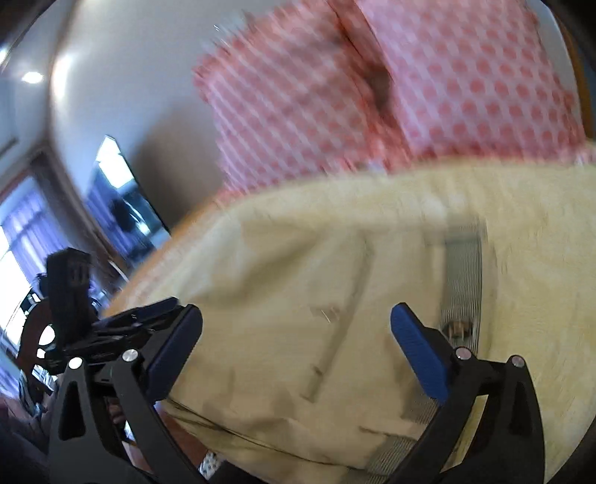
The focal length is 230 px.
Input: Between the point at (178, 254) and the point at (258, 78), how far is it (meters)?
Output: 0.450 m
Input: Depth estimate for the point at (436, 70), please. (Unit: meters)
Output: 0.240 m
Input: What's the camera's distance to the point at (258, 78) (meters)?
Output: 0.427 m
